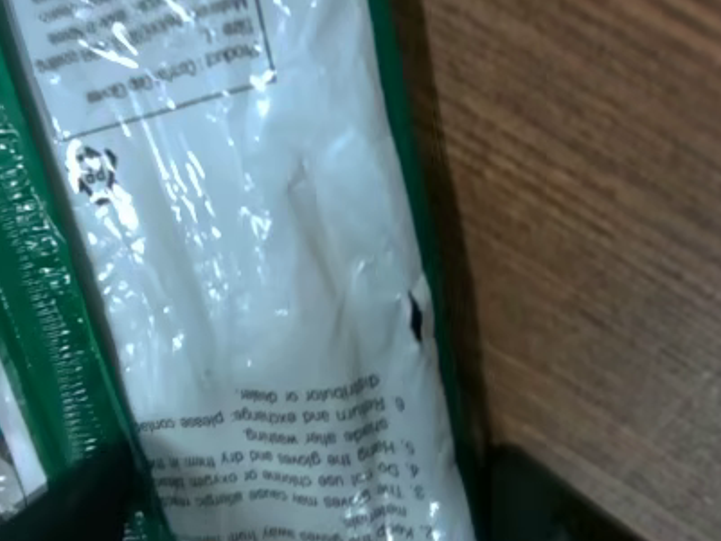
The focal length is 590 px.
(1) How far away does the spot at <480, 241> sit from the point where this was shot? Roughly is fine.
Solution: 0.09 metres
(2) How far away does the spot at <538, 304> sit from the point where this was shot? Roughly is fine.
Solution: 0.09 metres
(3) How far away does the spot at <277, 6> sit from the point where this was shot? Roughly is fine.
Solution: 0.07 metres
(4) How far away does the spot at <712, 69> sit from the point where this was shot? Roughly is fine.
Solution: 0.08 metres
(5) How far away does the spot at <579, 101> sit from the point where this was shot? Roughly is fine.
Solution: 0.09 metres
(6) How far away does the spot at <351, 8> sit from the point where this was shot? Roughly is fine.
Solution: 0.07 metres
